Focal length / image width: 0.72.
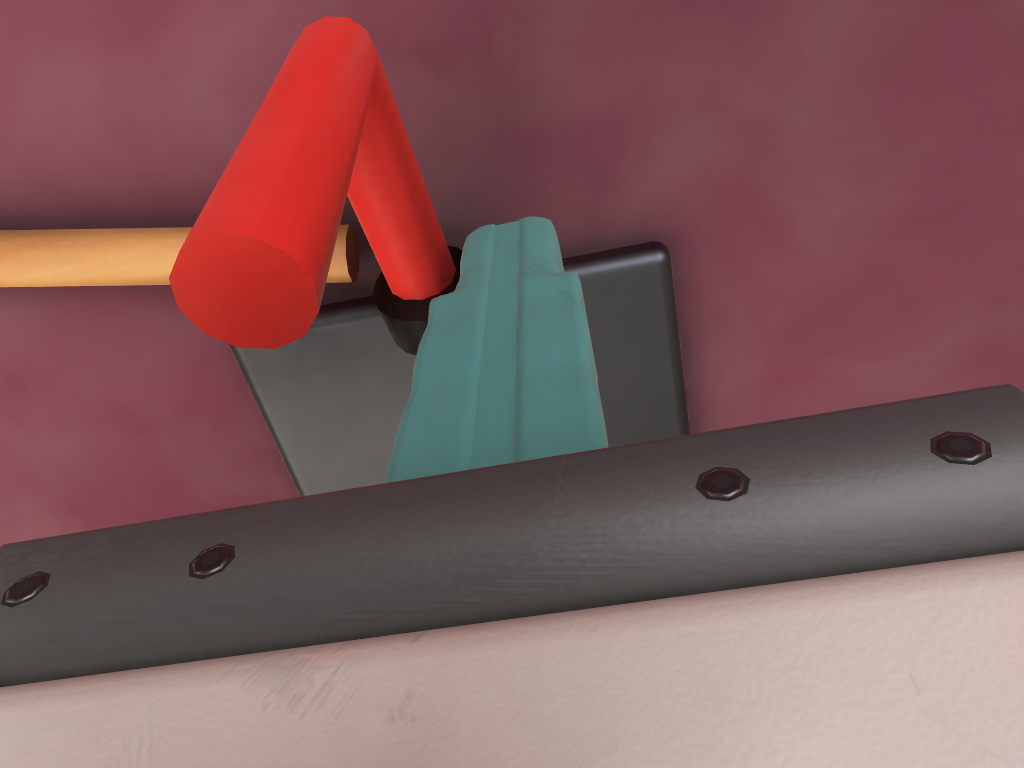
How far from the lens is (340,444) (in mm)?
235

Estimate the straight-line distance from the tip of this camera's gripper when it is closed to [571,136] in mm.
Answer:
40

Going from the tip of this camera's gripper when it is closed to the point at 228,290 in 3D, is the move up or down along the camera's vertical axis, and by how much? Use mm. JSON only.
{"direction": "down", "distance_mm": 17}

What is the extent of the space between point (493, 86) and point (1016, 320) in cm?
16.7

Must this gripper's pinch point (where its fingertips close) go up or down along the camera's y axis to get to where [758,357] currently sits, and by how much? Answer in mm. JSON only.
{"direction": "down", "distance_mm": 21}

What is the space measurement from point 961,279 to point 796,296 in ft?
0.152

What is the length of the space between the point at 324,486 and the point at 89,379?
3.19 inches

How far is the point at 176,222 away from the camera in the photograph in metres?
0.209

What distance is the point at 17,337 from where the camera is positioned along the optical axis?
0.229m

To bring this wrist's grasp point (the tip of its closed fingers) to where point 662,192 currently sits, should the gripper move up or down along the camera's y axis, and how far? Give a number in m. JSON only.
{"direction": "up", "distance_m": 0.023}

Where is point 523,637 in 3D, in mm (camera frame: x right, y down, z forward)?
(1, 20, 58)

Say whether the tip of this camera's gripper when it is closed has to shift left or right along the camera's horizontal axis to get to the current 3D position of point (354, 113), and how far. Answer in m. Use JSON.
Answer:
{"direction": "left", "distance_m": 0.028}

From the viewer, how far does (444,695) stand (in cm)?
5.5

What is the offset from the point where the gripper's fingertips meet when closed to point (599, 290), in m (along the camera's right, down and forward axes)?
(0.023, 0.003, 0.022)

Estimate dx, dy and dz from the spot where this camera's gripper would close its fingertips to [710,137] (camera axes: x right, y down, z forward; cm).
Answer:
(5.0, -3.5, 1.1)

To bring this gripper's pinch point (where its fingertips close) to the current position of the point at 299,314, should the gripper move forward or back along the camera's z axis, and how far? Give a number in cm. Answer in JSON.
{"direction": "back", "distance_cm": 8.8}

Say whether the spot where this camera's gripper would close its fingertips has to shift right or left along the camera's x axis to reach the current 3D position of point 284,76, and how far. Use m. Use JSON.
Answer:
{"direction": "left", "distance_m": 0.040}

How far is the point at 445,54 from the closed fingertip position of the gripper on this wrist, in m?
0.056

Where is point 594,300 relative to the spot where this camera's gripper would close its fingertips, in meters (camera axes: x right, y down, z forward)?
(0.021, 0.005, 0.024)

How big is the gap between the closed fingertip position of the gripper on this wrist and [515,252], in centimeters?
2.4
